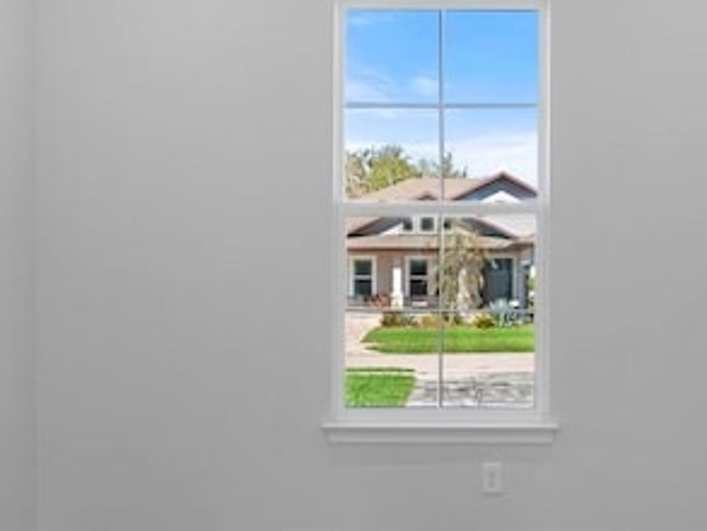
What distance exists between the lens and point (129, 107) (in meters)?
4.11

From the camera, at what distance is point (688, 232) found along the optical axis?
3.92 m

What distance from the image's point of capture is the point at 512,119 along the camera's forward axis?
413cm

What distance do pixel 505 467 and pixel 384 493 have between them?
0.51m

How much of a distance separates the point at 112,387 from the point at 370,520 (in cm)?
119

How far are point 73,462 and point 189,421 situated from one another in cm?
50

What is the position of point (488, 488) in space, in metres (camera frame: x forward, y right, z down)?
(3.97, 0.56, 0.91)

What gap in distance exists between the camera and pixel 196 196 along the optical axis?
13.4 ft

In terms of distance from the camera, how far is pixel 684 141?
12.9 feet

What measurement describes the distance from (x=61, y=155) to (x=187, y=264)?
2.21 feet

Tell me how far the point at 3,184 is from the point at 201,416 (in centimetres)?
118

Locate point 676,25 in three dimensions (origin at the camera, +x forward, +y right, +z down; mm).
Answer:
(3947, 1326, -984)

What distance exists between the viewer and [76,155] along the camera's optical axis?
13.5 feet

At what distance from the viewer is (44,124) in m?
4.13

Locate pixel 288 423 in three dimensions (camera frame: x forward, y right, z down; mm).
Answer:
(4039, -261, 647)

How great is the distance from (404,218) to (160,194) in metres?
1.00

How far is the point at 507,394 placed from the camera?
4112 millimetres

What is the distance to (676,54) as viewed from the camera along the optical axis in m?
3.94
